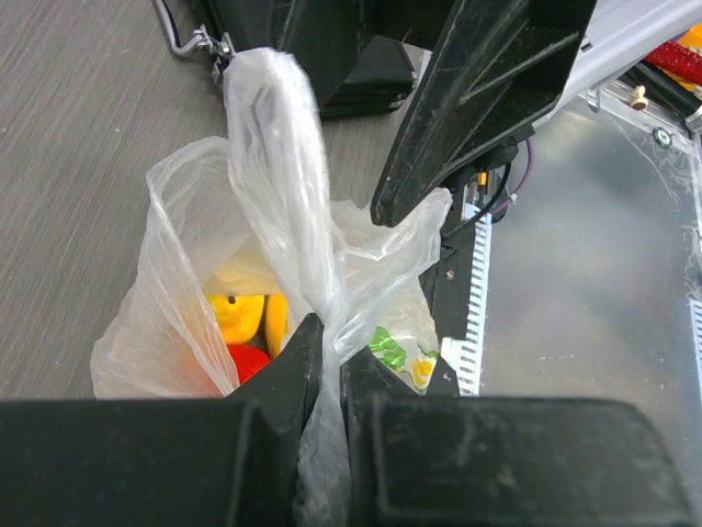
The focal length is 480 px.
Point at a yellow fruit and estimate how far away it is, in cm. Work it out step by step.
Position in the image: (239, 310)
Endpoints: (235, 296), (235, 343)
Size in pixels = 343 − 296 = 47 px
Actual size ≈ 3.9 cm
Distance from the camera = focal length × actual size / size in pixels = 480 × 3.9 / 47 = 39.8 cm
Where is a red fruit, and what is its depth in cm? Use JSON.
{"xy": [248, 357], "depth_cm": 37.9}
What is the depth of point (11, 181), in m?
0.400
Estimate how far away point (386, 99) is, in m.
0.535
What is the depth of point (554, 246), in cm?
60.5
